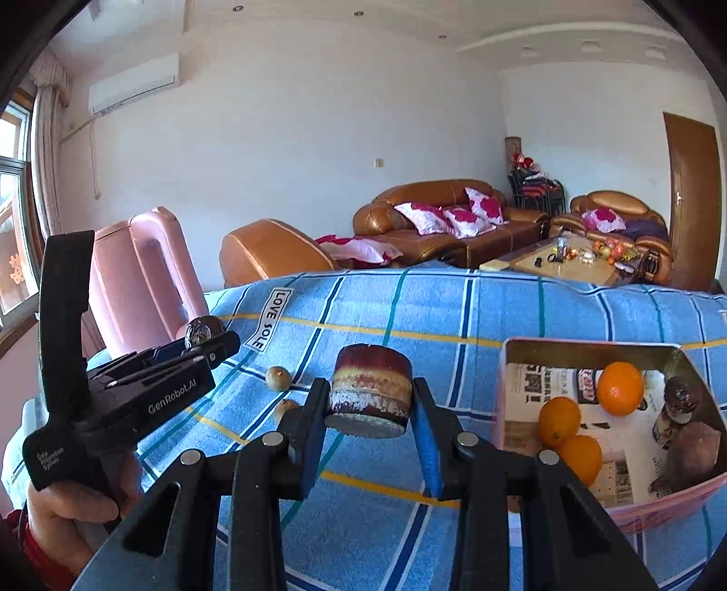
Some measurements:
quick q: the point at 193,202 farther from cam than the point at 400,154? Answer in JSON. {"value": false}
the point at 382,125 vs the box located at 590,355, which is further away
Answer in JSON. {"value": "point at 382,125"}
Is the point at 252,138 or the point at 551,202 the nearer one? Answer in JSON. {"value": "point at 252,138"}
